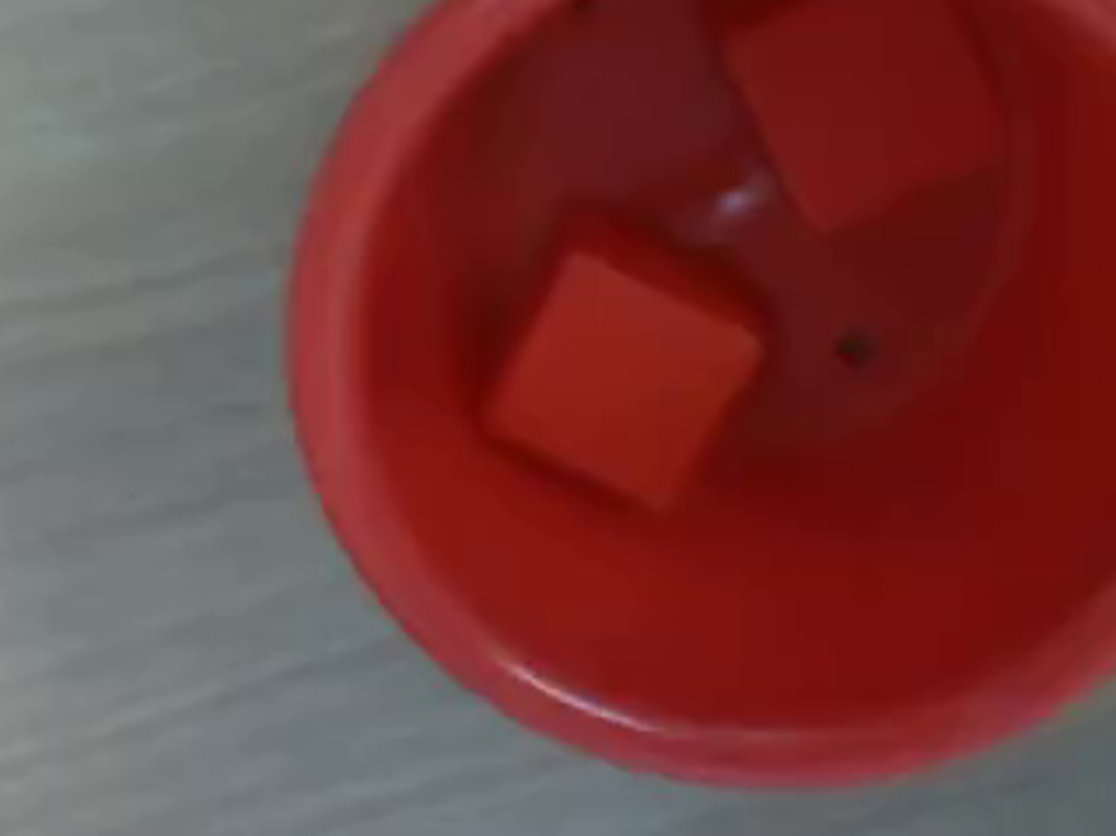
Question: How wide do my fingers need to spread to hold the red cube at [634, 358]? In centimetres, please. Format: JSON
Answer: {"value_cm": 2.6}

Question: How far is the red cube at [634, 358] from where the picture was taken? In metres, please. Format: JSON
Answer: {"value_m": 0.250}

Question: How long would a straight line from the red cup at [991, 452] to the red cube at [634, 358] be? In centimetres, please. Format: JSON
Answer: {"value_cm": 4.3}

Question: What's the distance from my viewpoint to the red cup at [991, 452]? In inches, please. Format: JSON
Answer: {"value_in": 9.9}

